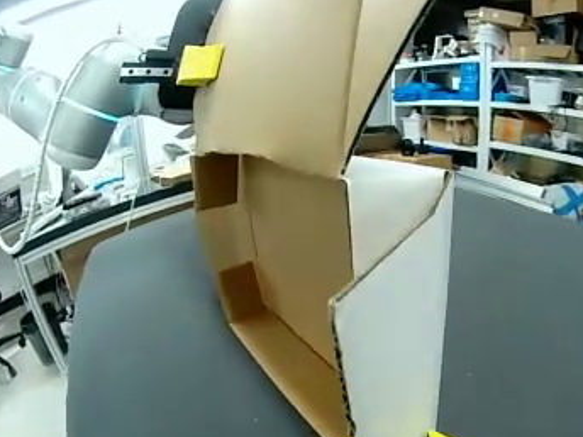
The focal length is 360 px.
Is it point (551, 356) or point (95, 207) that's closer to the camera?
Point (551, 356) is in front.

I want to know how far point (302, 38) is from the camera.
Point (302, 38) sits about 10.8 centimeters away.

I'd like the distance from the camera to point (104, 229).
I'd estimate 125.1 centimeters.

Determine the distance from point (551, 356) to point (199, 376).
That's roughly 25.3 centimeters.

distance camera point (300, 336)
Approximately 25.4 centimeters.

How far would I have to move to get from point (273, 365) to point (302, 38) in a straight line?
Roughly 20.0 centimeters in a straight line.

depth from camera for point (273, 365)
23.0 centimeters or so.

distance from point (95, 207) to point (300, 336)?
Roughly 127.1 centimeters.

